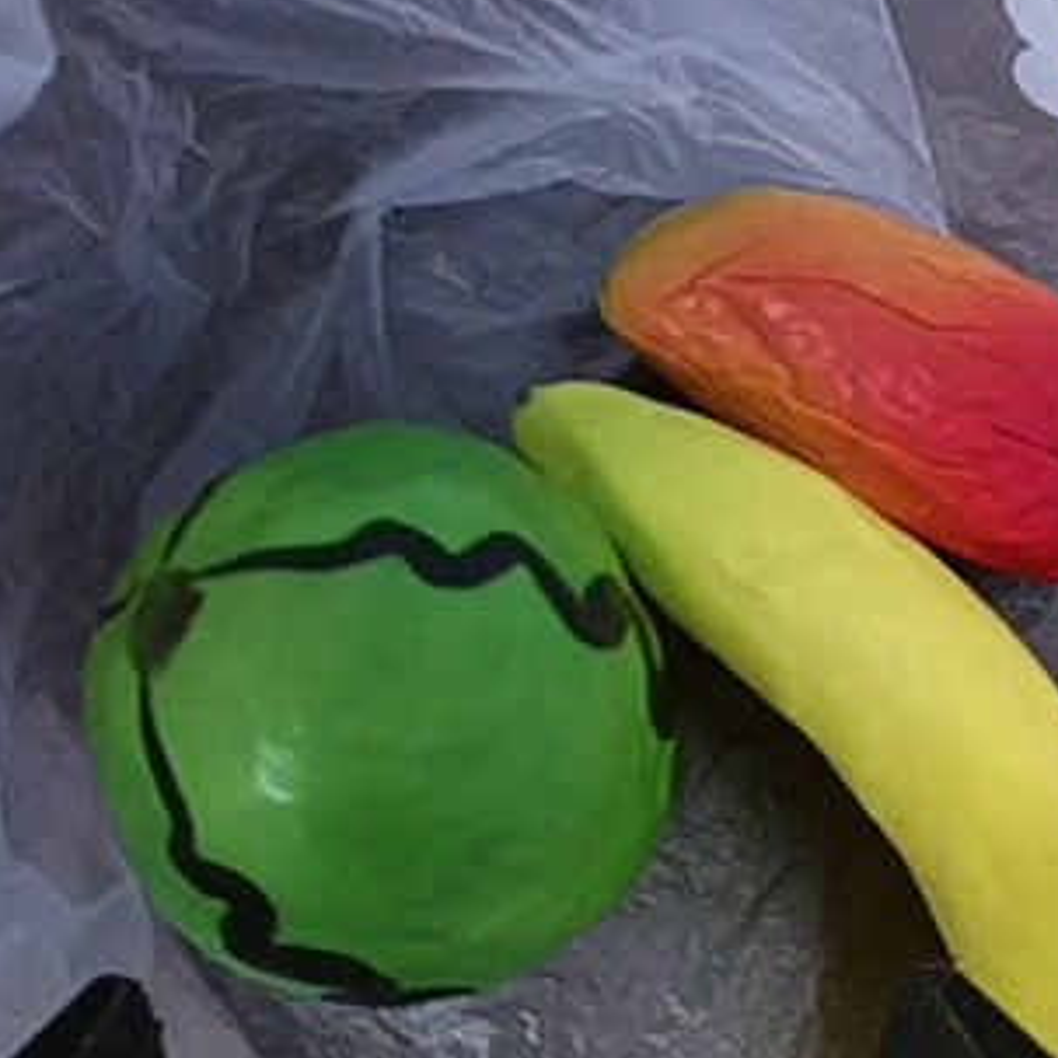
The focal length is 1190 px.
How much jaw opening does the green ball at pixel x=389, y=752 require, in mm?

71 millimetres

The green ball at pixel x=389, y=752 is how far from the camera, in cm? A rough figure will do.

That's 12 centimetres.

